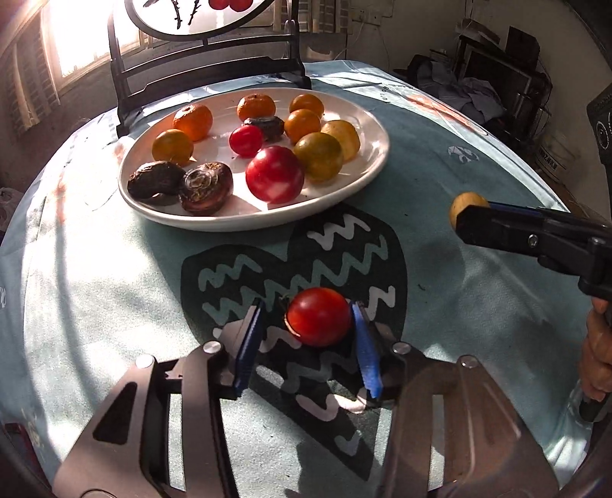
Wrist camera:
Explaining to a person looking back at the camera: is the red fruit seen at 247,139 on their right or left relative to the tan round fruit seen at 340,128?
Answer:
Right
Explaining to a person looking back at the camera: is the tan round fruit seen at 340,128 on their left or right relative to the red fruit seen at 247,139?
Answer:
Left
